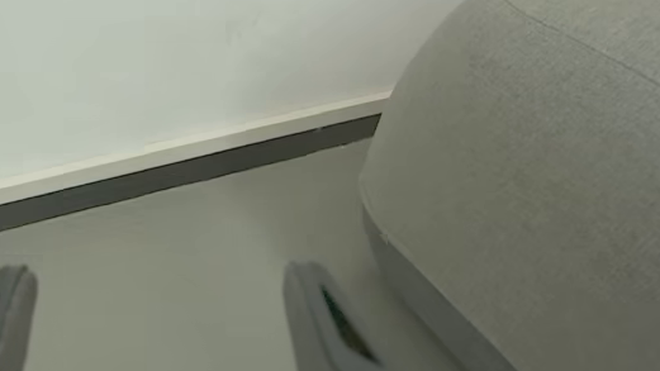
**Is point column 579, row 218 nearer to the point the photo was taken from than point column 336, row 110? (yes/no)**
Yes.

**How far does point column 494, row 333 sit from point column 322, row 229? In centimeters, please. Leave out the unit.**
27.0

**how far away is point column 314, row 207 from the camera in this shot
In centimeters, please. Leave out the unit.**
78.9

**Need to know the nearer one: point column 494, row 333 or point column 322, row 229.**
point column 494, row 333

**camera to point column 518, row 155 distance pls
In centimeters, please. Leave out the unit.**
49.0

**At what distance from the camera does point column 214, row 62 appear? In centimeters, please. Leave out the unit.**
68.7

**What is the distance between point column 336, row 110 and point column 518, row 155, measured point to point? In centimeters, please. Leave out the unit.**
38.9

